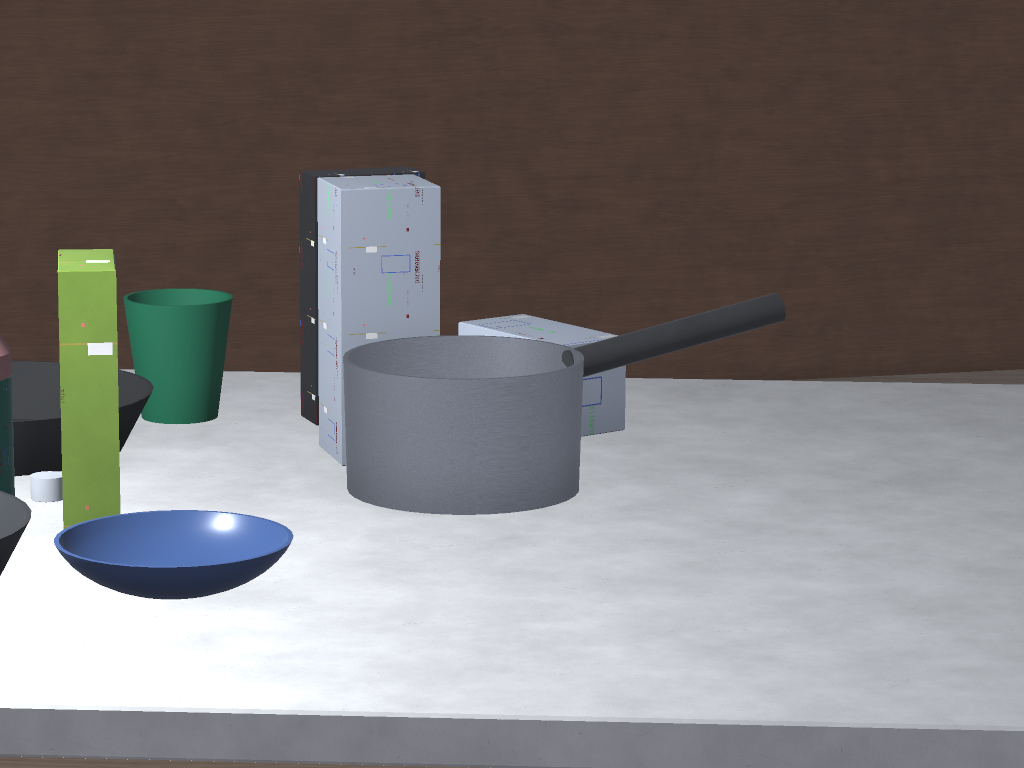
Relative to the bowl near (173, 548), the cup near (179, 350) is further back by 1.4 ft.
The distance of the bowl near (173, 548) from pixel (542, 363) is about 1.2 ft.
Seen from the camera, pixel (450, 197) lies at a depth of 19.0 ft.
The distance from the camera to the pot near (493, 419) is 6.9 ft.
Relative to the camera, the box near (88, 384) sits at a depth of 6.6 ft.
